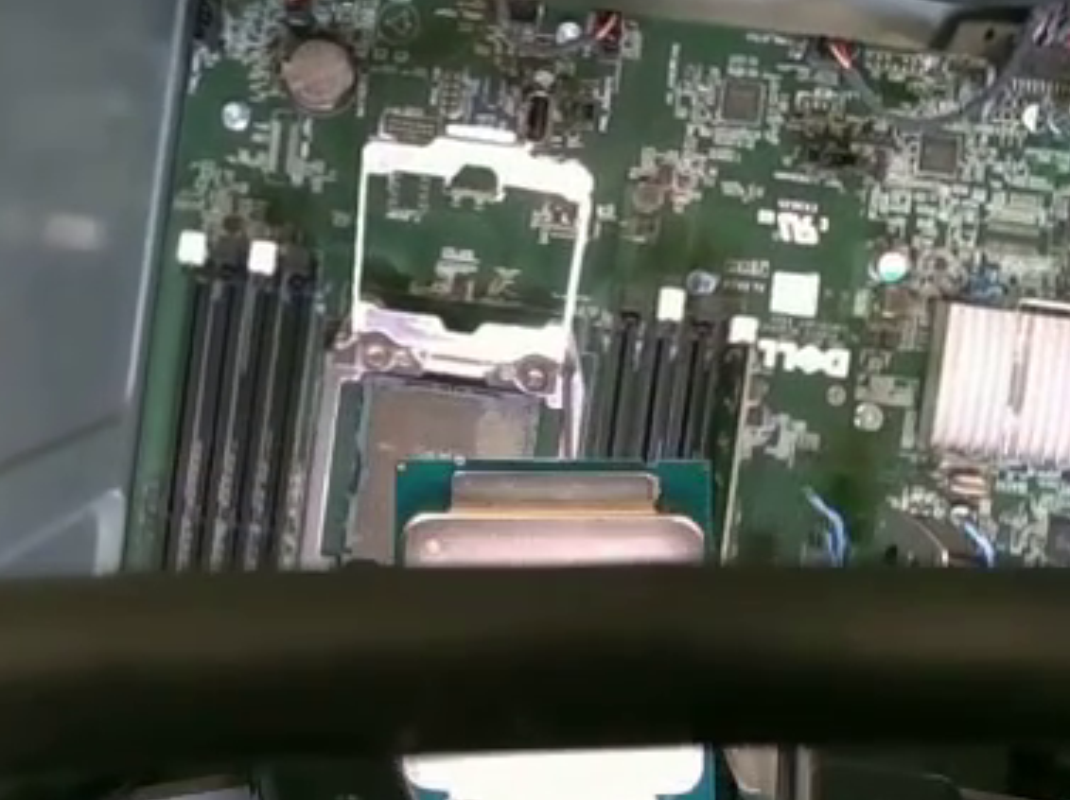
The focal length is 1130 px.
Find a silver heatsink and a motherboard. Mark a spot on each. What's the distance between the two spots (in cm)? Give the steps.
Silver heatsink: pixel (1011, 390), depth ≈ 31.4 cm
Motherboard: pixel (481, 228), depth ≈ 32.8 cm
Difference in the image plane ≈ 15.6 cm
Depth difference = 32.8 - 31.4 = 1.4 cm
Distance = sqrt(difference in the image plane^2 + depth difference^2) = sqrt(15.6^2 + 1.4^2) = 15.7 cm
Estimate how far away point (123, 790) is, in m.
0.10
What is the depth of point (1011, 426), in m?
0.31
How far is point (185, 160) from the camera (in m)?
0.33
